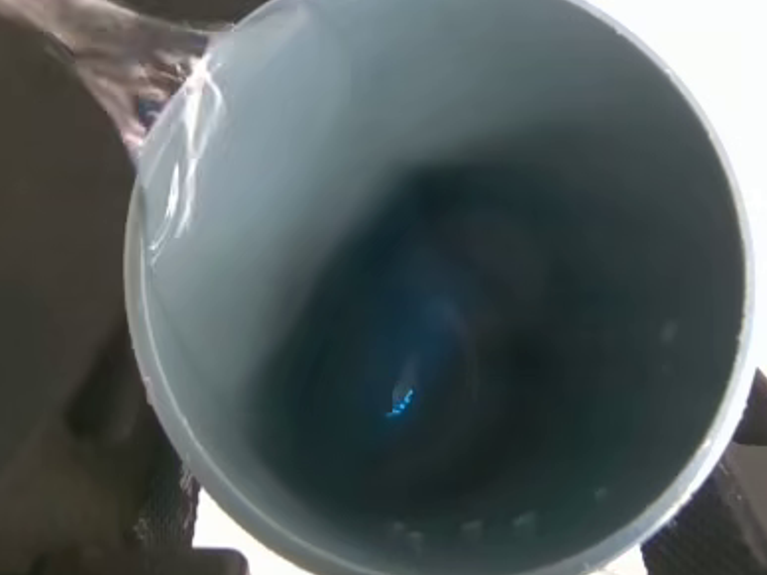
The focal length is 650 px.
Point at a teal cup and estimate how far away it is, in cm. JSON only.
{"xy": [425, 119], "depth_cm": 10.0}
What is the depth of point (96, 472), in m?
0.075
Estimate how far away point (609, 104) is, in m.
0.082
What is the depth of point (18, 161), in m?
0.246
